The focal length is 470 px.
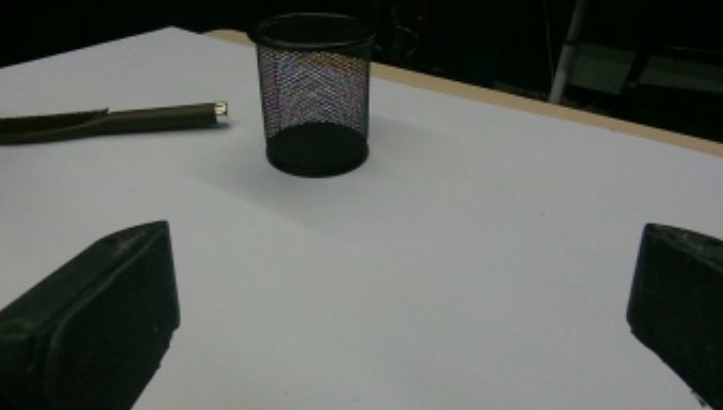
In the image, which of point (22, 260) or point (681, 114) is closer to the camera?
point (22, 260)

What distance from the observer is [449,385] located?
8.19 inches

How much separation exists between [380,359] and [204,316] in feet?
0.303

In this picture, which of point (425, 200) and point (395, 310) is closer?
point (395, 310)

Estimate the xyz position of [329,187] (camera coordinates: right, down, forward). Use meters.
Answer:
(-0.023, -0.012, 0.337)

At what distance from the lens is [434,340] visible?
0.228 meters

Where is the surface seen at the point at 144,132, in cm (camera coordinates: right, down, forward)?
(-18.8, -6.3, 40.3)

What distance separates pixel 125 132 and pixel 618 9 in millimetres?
1547

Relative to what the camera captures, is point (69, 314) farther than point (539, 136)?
No

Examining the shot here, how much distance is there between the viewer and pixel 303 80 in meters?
0.307

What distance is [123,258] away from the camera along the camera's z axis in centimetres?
7.1

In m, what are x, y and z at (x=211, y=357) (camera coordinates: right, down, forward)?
(-0.070, 0.071, 0.217)

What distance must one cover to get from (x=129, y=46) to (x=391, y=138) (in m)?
0.403

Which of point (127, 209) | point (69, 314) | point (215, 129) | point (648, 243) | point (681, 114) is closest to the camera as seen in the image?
point (69, 314)

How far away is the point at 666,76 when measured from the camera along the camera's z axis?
123.3 cm

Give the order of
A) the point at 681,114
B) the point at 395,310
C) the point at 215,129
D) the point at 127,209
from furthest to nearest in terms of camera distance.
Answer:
the point at 681,114
the point at 215,129
the point at 127,209
the point at 395,310

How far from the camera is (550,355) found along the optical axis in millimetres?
223

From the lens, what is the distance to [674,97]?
1.070 metres

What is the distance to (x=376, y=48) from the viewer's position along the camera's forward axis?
187.3 centimetres

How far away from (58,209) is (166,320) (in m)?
0.282

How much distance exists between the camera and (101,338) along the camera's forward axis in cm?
6.4

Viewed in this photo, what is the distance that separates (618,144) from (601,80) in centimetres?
136.5

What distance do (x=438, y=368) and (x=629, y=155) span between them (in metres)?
0.277
